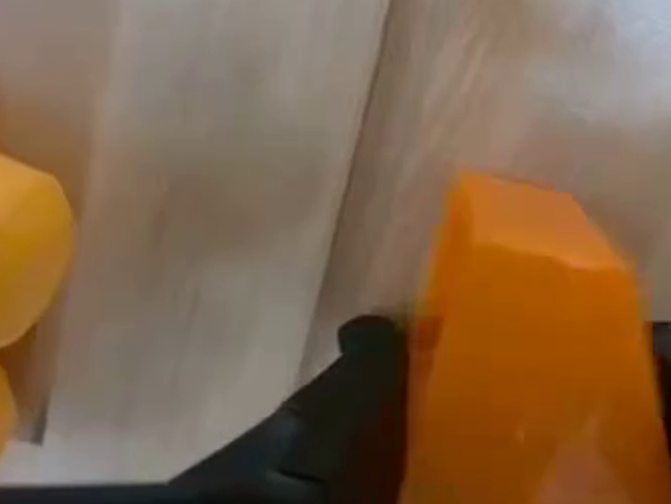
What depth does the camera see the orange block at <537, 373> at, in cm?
7.6
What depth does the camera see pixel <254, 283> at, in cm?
10.8
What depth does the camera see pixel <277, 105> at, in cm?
9.7
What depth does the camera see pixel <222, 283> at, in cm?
10.8
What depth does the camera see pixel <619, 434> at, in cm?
7.6
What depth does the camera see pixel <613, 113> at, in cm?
9.2
